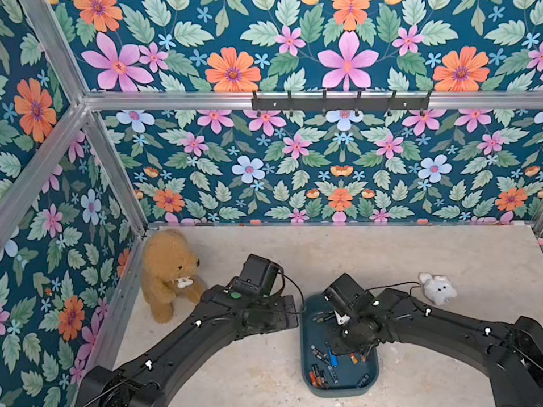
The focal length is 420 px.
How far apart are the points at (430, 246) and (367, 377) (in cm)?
46.1
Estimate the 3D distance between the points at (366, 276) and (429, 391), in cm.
33.8
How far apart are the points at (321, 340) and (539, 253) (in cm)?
68.3
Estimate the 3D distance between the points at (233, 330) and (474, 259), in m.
0.785
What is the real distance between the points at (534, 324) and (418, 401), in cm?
43.8
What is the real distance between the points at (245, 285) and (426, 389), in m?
0.486
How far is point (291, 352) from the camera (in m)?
0.966
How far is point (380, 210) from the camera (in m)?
1.238
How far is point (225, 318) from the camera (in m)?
0.592
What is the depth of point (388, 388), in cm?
91.7
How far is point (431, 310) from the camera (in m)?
0.614
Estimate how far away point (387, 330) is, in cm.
65.9
